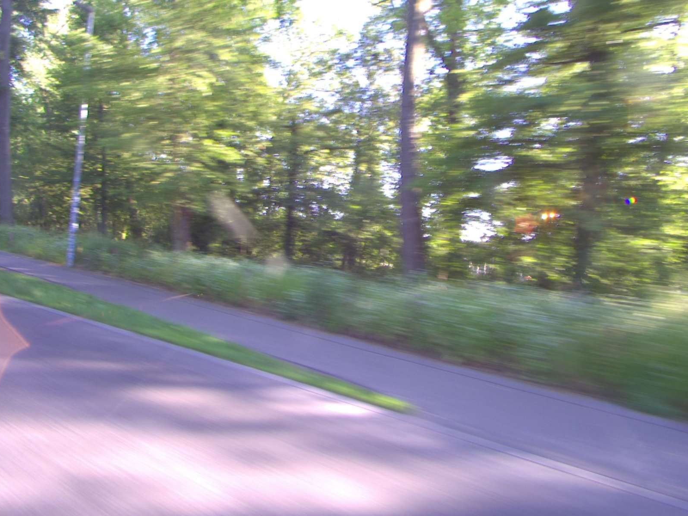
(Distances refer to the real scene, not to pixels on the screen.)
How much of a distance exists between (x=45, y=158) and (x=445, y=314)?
31.6 metres

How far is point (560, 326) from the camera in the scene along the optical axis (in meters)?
7.52

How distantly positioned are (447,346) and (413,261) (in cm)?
590

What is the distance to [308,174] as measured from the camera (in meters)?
15.2

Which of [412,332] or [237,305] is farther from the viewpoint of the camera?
[237,305]

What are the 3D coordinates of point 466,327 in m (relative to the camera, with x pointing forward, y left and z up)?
(7.40, -2.11, -1.15)

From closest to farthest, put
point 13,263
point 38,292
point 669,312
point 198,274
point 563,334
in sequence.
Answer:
1. point 669,312
2. point 563,334
3. point 38,292
4. point 198,274
5. point 13,263

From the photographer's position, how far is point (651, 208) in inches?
350

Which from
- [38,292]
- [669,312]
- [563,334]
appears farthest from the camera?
[38,292]

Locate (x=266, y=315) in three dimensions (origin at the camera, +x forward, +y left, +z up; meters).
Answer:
(9.53, 1.76, -1.25)

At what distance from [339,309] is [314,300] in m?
0.57

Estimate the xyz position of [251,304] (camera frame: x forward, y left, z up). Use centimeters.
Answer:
(991, 219, -105)

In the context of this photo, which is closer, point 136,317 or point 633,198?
point 136,317

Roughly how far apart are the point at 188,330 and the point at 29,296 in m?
4.48

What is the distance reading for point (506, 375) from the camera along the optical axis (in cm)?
672

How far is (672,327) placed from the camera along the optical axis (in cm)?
607

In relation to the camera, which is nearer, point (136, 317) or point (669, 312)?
point (669, 312)

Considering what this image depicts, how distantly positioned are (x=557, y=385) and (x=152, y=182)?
509 inches

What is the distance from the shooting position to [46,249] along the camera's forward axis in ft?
53.0

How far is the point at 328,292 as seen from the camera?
8.58m

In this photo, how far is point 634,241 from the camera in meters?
12.7

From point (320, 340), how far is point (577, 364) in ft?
13.6

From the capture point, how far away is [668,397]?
5670mm
